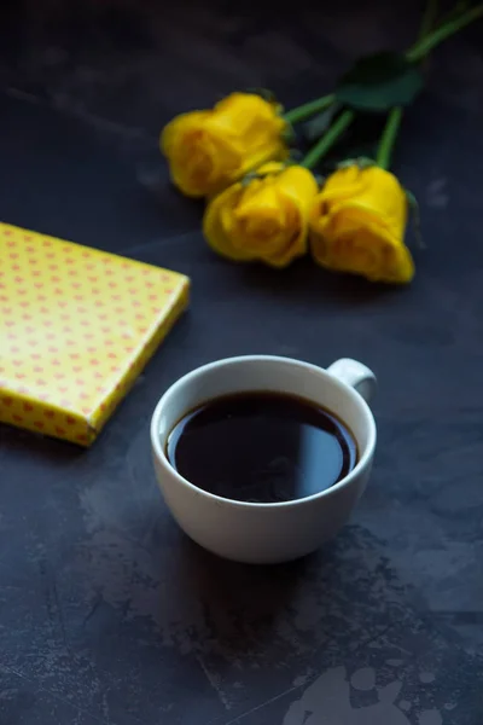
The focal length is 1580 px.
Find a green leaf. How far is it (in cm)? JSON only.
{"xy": [380, 82], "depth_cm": 90.5}
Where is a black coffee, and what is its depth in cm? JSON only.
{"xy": [261, 448], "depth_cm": 68.3}
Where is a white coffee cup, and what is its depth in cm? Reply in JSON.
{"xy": [272, 517], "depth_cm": 63.3}
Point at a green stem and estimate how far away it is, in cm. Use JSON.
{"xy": [389, 138], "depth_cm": 87.7}
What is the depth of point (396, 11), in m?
1.04
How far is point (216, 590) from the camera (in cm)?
67.1
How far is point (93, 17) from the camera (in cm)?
103.2
